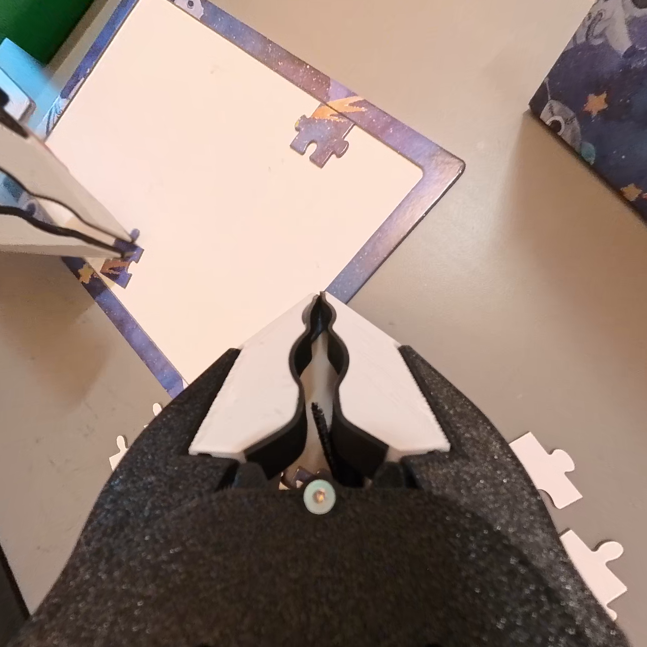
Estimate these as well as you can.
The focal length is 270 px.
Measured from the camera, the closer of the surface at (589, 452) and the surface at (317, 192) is the surface at (589, 452).
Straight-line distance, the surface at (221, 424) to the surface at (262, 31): 249 millimetres.
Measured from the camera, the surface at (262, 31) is 182 millimetres away.
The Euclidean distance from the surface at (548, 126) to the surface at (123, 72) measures 295 millimetres.
